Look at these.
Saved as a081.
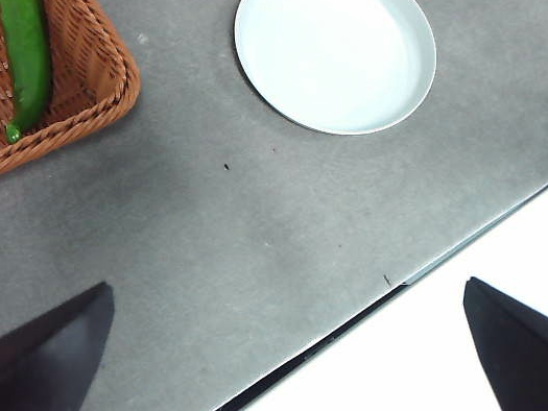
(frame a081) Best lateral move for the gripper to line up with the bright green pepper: left.
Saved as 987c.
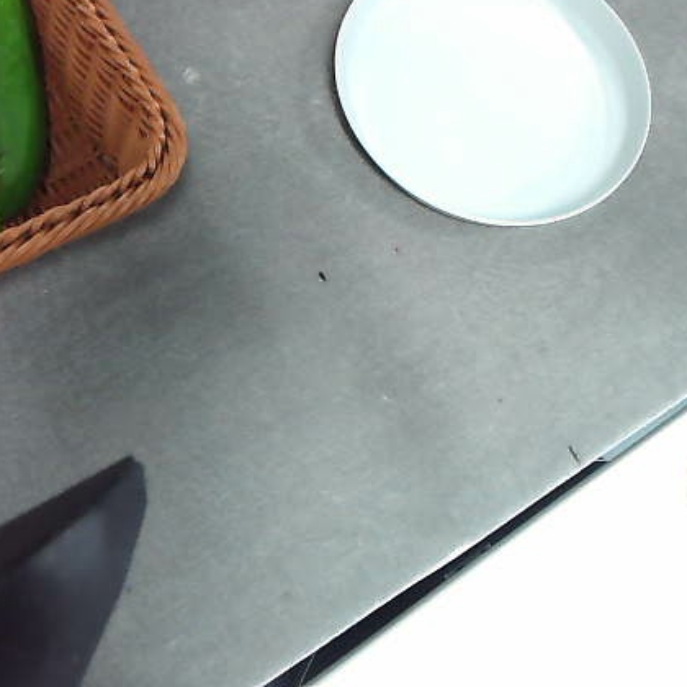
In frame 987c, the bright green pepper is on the left.
